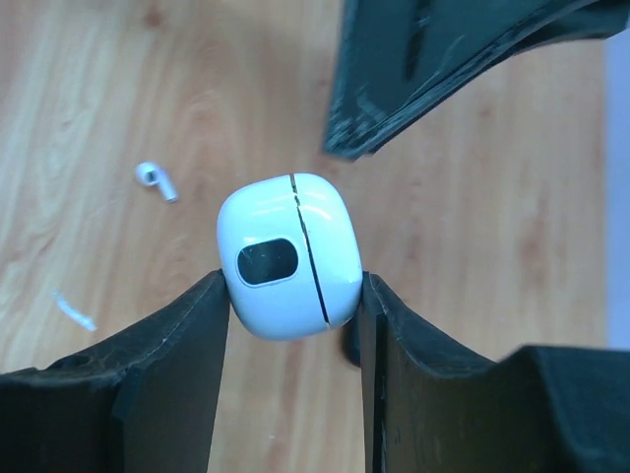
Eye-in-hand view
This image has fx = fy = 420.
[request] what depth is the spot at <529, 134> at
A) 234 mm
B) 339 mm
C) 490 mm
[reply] C)
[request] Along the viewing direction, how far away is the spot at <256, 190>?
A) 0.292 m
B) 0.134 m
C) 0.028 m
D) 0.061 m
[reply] B)
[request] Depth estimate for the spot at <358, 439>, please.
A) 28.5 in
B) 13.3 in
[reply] B)
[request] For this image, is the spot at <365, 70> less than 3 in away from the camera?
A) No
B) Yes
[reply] A)
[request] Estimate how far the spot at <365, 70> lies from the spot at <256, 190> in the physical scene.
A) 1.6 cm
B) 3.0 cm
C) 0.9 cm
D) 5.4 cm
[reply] D)
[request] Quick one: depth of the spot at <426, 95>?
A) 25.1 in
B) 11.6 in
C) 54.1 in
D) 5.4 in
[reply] D)
